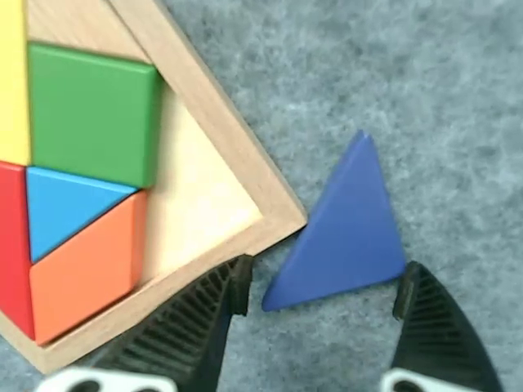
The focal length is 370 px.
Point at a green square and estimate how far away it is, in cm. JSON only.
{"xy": [96, 106], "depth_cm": 9.8}
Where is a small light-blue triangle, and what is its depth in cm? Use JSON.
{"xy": [66, 202], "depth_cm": 10.8}
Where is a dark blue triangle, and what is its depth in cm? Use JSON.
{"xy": [347, 249], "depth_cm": 10.4}
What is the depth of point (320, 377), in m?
0.13
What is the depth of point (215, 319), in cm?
9.3
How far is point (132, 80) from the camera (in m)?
0.10
